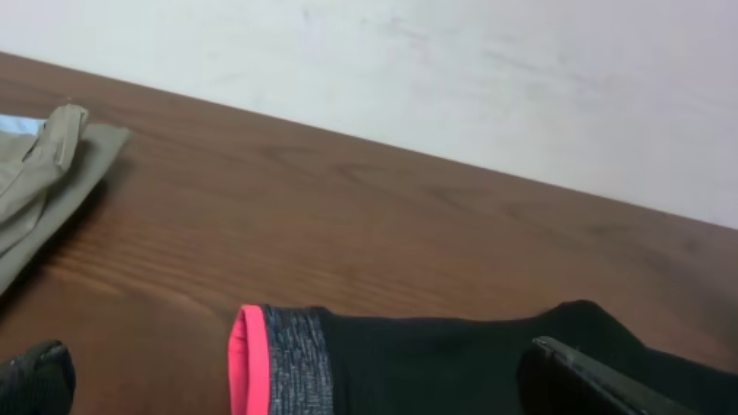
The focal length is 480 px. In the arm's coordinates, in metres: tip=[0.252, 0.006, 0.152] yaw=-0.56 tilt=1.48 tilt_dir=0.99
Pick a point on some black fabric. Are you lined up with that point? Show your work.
Black fabric: pixel (423, 370)
Going straight down, the gripper lands: below the picture
Error right in the picture: about 0.123 m
Error up in the picture: about 0.142 m
Picture right, in the arm's axes = (cos(yaw), sin(yaw)) = (cos(-0.56), sin(-0.56)) = (0.847, -0.531)
Picture up, in the arm's axes = (-sin(yaw), cos(yaw)) = (0.531, 0.847)
Move = error right * picture right + error up * picture up = 0.123 * (0.847, -0.531) + 0.142 * (0.531, 0.847) = (0.180, 0.055) m
Target = tip + move = (0.252, 0.006) + (0.180, 0.055) = (0.432, 0.061) m
Length of the move = sqrt(0.180^2 + 0.055^2) = 0.188 m
Lined up (within 0.02 m)? 0.188 >= 0.02, so no
